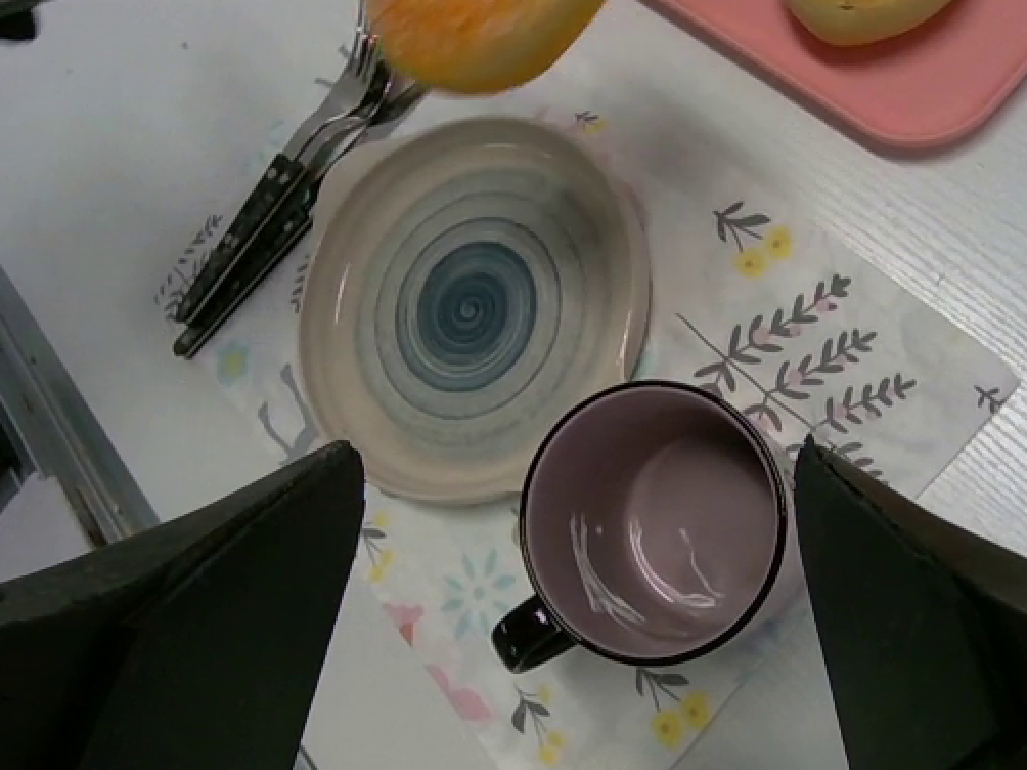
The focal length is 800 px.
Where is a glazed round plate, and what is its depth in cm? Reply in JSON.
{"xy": [477, 291], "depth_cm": 38.6}
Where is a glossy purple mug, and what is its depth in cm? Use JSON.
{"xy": [659, 537], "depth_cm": 32.9}
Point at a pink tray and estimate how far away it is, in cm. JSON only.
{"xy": [923, 87], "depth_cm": 32.7}
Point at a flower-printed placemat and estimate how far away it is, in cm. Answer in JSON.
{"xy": [772, 316], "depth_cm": 33.5}
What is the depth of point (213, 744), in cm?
9.0
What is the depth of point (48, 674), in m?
0.062
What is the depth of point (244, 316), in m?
0.455
